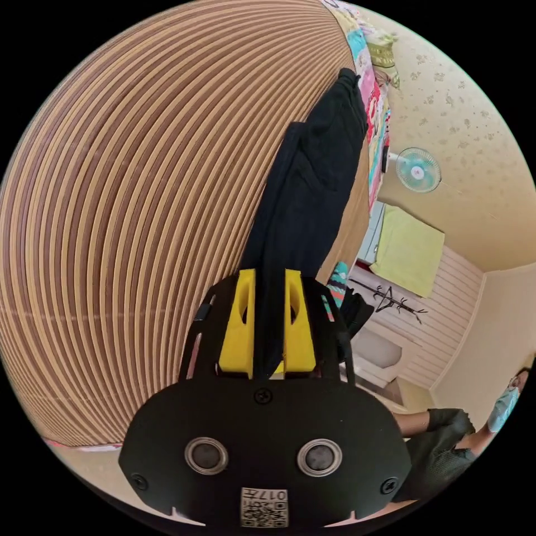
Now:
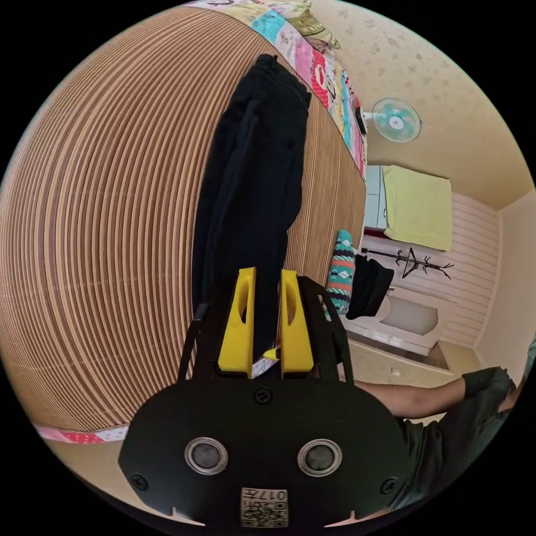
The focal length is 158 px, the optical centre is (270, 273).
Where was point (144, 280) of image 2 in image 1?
[163, 309]
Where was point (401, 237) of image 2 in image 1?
[384, 274]
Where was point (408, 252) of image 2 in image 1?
[387, 289]
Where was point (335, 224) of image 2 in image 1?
[338, 256]
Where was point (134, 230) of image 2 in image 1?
[163, 240]
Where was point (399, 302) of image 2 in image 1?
[367, 333]
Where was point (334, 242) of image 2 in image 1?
[332, 272]
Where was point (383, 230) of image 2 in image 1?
[370, 264]
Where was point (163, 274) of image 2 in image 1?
[187, 303]
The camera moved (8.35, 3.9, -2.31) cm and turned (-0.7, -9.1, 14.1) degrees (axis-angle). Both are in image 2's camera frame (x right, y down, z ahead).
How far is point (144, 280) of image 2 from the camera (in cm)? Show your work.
In image 1: (163, 309)
Lens distortion: too large to triangulate
Estimated depth ≈ 14.6 cm
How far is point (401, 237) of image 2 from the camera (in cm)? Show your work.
In image 1: (384, 274)
Lens distortion: too large to triangulate
Estimated depth ≈ 134.1 cm
